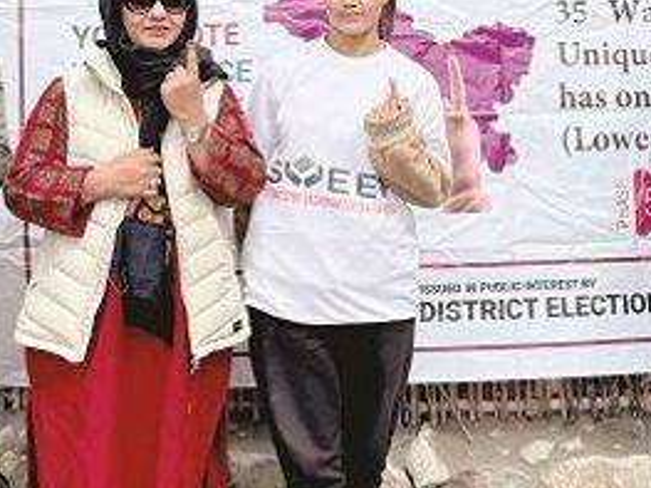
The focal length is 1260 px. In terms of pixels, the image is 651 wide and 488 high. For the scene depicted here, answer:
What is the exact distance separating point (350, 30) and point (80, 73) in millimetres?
666

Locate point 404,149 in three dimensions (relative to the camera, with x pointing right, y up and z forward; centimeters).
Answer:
(19, 22, 292)

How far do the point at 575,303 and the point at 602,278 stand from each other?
118 millimetres

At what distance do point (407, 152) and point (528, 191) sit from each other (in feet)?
3.76

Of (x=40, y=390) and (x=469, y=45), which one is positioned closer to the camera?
(x=40, y=390)

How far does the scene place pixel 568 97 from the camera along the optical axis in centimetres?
398

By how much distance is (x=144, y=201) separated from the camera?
304 centimetres

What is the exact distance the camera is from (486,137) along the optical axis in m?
3.96

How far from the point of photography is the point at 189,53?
3028 millimetres

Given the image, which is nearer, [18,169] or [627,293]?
[18,169]

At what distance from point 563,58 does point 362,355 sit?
1.36 meters

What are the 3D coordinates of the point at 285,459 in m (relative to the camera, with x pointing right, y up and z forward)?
(-0.10, -0.54, 3.23)

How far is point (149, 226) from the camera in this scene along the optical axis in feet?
9.97

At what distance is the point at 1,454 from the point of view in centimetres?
378

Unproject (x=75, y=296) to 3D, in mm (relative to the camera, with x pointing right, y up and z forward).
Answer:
(-585, -120, 3006)

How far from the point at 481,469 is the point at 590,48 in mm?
1370

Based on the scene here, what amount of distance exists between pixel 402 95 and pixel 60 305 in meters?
0.96

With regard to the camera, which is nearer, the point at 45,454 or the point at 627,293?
the point at 45,454

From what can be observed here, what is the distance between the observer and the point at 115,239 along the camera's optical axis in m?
3.02

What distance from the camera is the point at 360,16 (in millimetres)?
3046

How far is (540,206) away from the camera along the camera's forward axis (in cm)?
397
